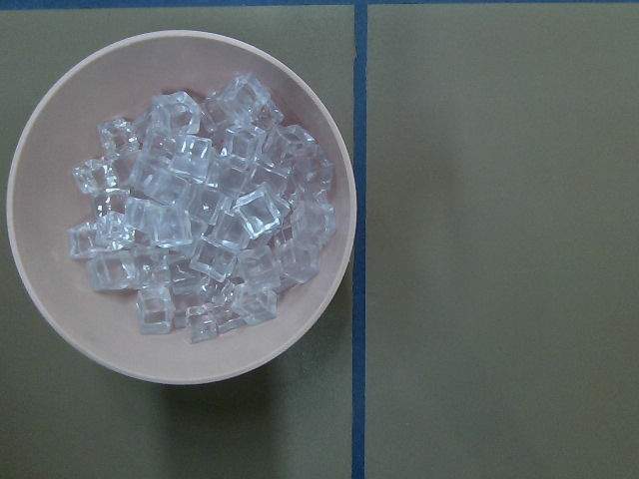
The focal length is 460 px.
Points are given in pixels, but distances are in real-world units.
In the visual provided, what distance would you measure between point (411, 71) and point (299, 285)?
0.18 metres

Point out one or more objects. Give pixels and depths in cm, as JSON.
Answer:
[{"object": "pink bowl", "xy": [50, 289], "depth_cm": 27.9}, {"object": "ice", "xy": [200, 211], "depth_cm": 30.4}]

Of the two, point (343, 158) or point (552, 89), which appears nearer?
point (343, 158)

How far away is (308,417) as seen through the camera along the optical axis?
1.187 ft

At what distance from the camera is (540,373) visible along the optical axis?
0.36 m

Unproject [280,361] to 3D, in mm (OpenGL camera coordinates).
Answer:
(-32, -97, -361)

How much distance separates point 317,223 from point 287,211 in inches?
0.85

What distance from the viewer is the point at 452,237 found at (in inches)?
13.98

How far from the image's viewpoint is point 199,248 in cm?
30.7

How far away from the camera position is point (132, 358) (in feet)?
0.92

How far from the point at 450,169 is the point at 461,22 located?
111 millimetres

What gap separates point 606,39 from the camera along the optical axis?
1.139 ft

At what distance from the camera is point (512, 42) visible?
349 mm

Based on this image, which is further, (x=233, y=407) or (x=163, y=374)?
(x=233, y=407)

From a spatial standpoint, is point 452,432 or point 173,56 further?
point 452,432

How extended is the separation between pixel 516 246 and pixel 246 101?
0.745ft

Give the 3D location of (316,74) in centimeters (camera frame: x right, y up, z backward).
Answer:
(-0.4, 12.6, -35.4)

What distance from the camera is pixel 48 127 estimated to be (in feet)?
0.90
